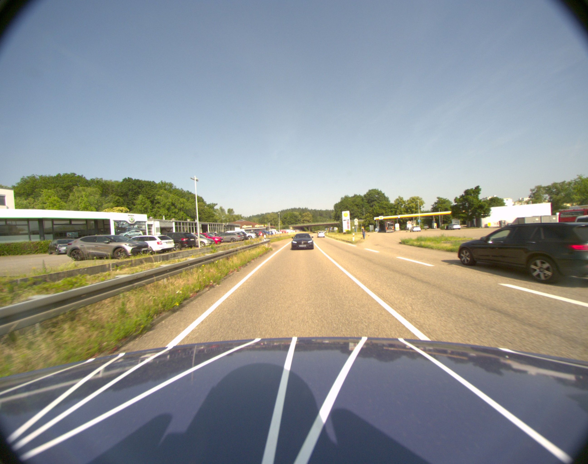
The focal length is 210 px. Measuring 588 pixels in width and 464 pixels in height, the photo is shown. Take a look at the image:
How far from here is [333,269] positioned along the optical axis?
898cm

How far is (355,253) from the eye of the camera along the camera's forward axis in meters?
15.1

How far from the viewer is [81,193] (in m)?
78.9

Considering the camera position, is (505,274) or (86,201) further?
(86,201)

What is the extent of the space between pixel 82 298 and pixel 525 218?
6656 centimetres

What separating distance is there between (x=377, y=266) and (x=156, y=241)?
15.4 m

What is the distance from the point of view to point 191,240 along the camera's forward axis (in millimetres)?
18611

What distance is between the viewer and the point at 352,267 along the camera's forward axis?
9.19m

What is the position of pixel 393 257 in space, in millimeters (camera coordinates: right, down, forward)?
(5926, 1398, 12413)

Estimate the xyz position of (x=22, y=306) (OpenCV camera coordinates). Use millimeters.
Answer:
(-3871, 1029, 2934)

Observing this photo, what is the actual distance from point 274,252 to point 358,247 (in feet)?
25.9

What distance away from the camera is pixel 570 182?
220 ft

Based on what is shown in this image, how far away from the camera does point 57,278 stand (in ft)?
25.0

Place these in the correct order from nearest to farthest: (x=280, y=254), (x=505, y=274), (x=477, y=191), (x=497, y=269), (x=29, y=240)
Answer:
(x=497, y=269) < (x=505, y=274) < (x=280, y=254) < (x=29, y=240) < (x=477, y=191)

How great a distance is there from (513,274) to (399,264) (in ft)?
12.2

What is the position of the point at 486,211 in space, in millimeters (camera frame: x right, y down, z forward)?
(41707, -4966, 44912)

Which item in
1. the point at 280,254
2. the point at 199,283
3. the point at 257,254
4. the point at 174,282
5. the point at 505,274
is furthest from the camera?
the point at 280,254

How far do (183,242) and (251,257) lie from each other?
9.84 meters

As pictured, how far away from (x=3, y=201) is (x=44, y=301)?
174 feet

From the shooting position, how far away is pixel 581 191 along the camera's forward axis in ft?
214

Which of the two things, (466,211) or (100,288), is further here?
(466,211)

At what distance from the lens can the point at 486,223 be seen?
49.2 m

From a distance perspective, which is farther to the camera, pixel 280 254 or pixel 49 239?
pixel 49 239
